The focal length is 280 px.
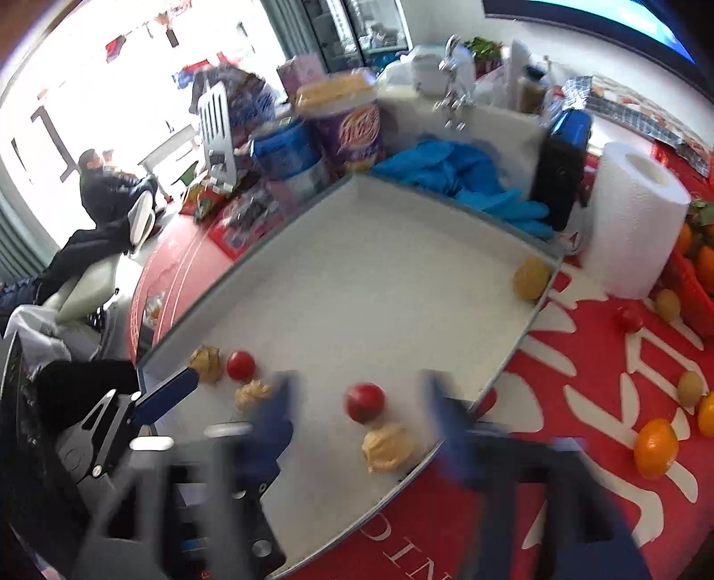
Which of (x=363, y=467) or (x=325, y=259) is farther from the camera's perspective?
(x=325, y=259)

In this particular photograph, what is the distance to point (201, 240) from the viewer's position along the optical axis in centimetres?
34.3

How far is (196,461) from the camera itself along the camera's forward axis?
0.202ft

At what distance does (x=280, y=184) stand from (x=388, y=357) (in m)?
0.187

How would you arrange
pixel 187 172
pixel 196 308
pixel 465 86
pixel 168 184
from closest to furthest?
1. pixel 465 86
2. pixel 196 308
3. pixel 187 172
4. pixel 168 184

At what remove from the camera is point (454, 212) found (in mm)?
196

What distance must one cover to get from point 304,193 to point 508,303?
8.02 inches

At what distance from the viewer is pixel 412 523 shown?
114mm

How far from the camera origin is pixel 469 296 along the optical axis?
0.183 m

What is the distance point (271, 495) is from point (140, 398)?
0.102m

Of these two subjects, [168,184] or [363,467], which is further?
[168,184]

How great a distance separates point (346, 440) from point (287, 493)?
2.04 inches

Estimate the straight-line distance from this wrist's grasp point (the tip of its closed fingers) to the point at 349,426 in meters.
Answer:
0.044

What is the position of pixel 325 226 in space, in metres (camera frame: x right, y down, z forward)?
(-0.033, -0.077, 0.259)

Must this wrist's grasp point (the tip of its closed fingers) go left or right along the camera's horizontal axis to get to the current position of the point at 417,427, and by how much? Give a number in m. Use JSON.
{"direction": "right", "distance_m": 0.032}

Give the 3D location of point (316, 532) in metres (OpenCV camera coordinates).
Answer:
(-0.025, 0.132, 0.119)

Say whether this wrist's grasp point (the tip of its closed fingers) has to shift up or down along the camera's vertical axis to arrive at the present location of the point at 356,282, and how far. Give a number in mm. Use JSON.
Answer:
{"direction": "up", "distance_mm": 55}

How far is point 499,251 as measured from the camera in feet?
0.607

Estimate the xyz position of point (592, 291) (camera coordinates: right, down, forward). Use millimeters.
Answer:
(182, -11, 158)

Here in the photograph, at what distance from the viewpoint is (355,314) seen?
0.652 feet

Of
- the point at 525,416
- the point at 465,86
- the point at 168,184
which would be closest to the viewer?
the point at 525,416

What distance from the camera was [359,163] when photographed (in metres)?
0.247

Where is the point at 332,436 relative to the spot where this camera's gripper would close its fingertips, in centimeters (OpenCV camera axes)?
(-1.7, 4.2, 2.3)

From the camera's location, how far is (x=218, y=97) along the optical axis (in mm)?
210

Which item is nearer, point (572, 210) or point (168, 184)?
point (572, 210)

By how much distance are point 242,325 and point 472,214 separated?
20.7 cm

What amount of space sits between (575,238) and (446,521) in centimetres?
22.5
